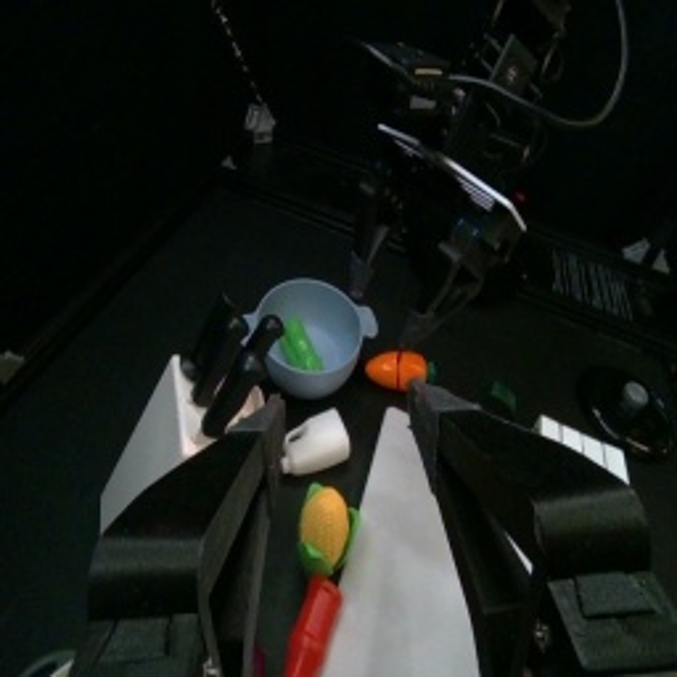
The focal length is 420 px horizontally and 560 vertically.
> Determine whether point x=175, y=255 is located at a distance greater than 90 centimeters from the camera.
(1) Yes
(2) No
2
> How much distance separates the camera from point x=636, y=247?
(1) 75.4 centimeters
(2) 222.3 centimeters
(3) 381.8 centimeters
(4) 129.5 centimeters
1
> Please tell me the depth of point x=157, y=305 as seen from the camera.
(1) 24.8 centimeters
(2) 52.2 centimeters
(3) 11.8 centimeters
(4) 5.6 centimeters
2
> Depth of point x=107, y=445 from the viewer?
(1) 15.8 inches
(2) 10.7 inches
1
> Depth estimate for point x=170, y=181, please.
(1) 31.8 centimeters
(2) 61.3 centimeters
2
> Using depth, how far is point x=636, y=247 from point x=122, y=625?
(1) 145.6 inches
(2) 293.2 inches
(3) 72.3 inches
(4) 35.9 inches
4
